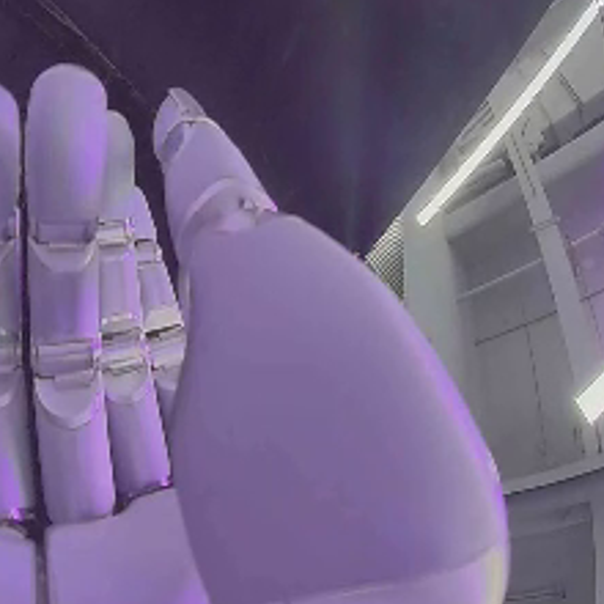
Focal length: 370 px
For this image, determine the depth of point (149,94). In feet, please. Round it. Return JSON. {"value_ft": 3}
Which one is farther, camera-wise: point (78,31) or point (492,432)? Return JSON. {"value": "point (492,432)"}
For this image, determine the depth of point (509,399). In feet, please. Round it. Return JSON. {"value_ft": 8}
